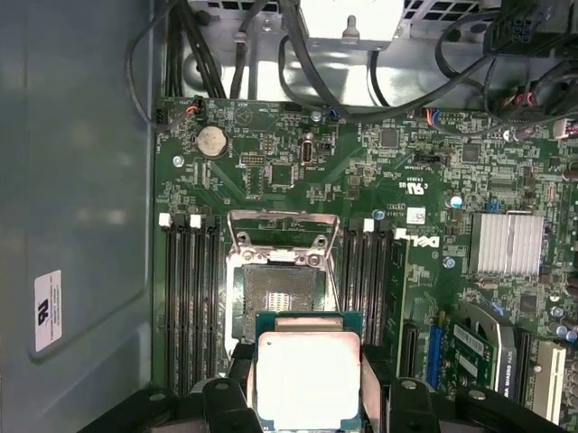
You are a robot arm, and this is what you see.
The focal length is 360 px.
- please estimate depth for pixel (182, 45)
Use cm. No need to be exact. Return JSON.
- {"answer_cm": 26}
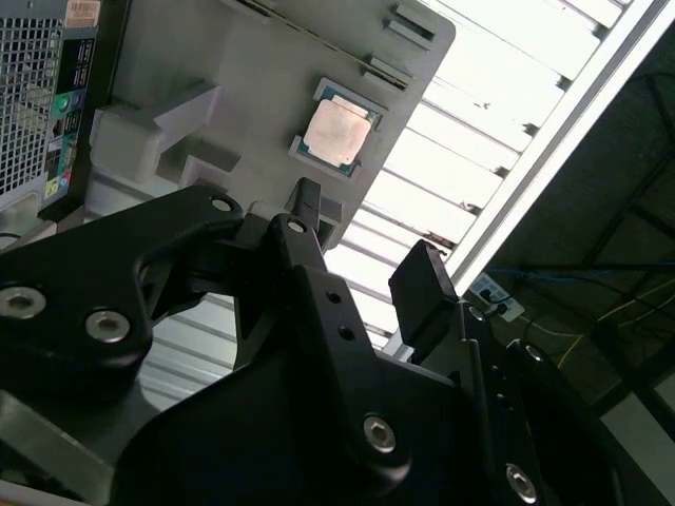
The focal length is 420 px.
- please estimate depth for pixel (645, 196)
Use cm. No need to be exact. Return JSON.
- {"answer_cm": 121}
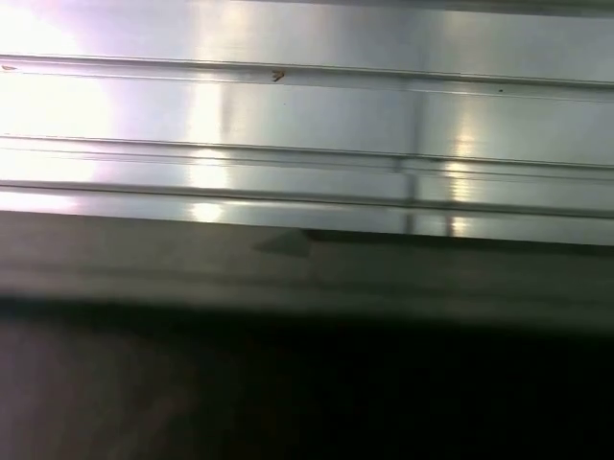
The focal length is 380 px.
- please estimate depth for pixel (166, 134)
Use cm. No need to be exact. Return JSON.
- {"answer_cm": 20}
